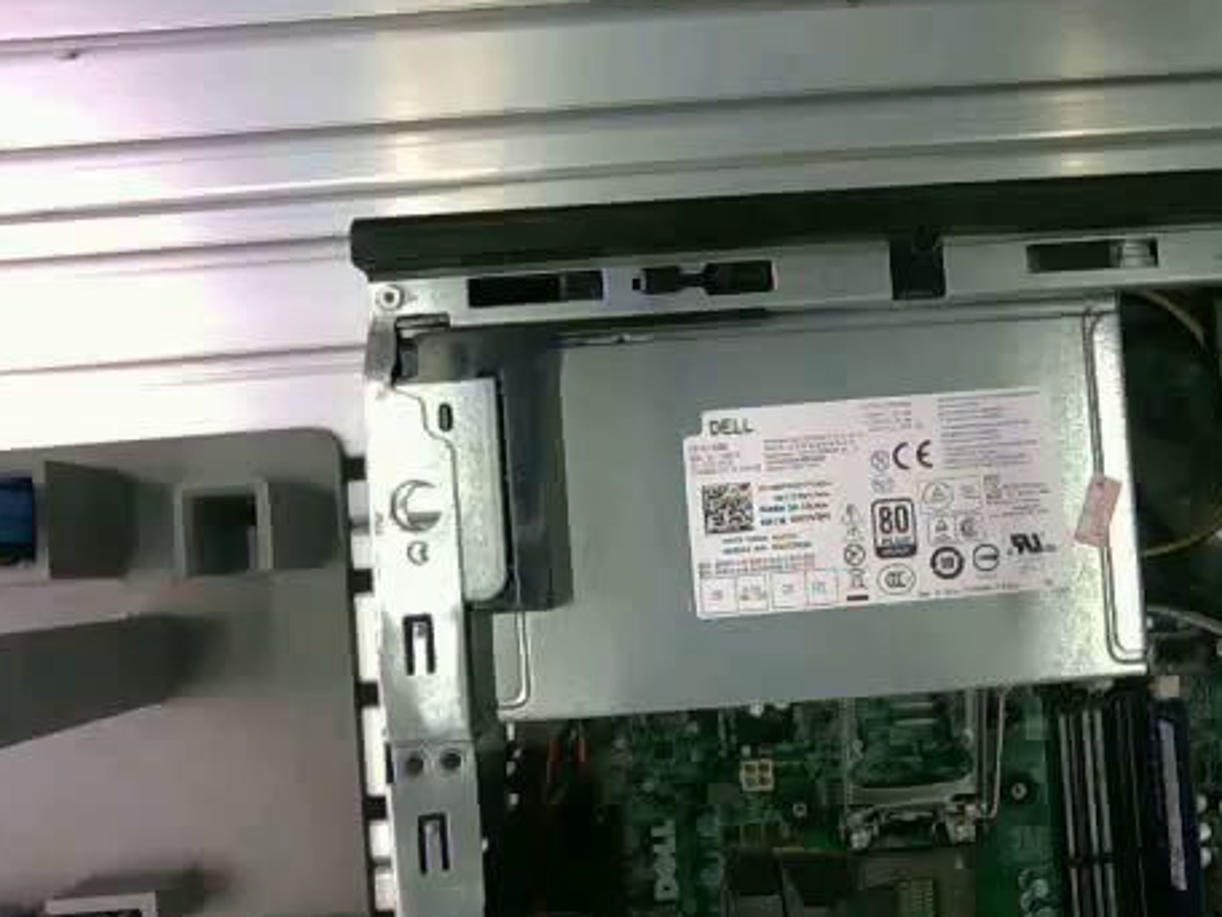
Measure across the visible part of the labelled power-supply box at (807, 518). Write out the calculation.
Actual size ~ 7.8 cm
Edge pixels: (794, 317), (820, 694)
Size in the image = sqrt((820 - 794)**2 + (694 - 317)**2) = 378 px
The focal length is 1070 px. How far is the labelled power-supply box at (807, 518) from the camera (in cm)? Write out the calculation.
Distance from the camera = focal length * actual size / size in the image = 1070 * 7.8 / 378 = 22.1 cm
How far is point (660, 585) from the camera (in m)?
0.219
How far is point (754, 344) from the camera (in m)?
0.221
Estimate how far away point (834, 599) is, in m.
0.220
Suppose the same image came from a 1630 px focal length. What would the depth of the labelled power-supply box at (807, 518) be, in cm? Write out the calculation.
Distance from the camera = focal length * actual size / size in the image = 1630 * 7.8 / 378 = 33.6 cm
